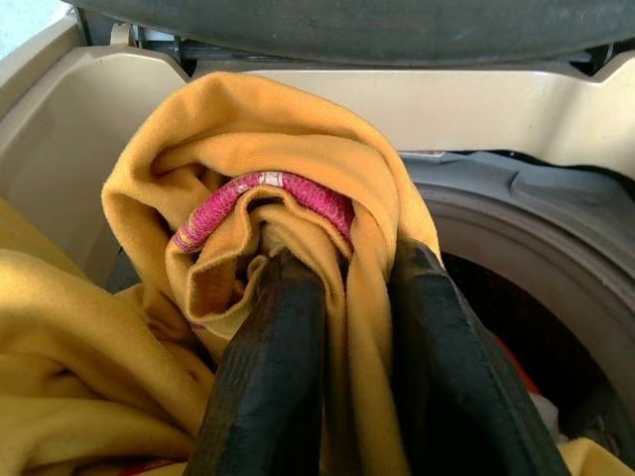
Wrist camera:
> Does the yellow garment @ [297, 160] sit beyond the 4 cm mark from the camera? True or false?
True
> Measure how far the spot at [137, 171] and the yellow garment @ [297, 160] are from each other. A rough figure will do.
roughly 4 cm
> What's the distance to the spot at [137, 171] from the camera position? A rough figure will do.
Roughly 9 cm from the viewpoint.
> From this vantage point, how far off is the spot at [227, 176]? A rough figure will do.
Close to 9 cm.
